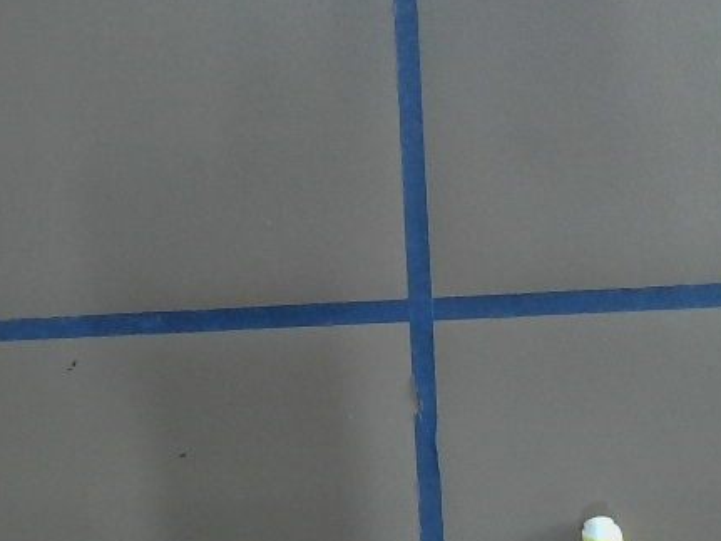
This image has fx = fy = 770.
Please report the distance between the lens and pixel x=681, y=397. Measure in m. 0.328
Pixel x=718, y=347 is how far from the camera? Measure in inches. 12.9
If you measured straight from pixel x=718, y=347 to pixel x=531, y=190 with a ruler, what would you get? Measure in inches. 4.0
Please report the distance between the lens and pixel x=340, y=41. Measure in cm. 33.7
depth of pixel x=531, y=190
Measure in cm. 33.2
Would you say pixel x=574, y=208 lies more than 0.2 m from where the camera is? yes
